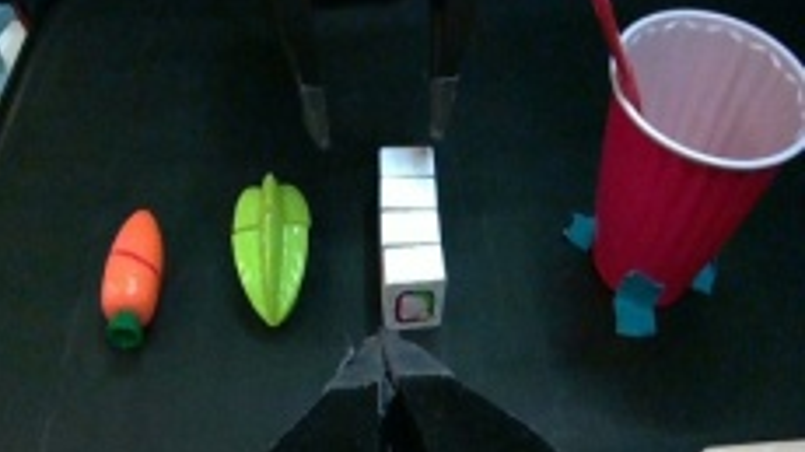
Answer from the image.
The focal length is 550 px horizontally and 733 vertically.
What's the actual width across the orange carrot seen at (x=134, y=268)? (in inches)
about 1.2 in
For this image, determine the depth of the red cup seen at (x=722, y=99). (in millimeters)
about 318 mm
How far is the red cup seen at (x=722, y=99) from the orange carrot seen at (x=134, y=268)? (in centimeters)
about 35.8 cm
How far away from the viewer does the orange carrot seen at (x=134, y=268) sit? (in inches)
about 13.2 in
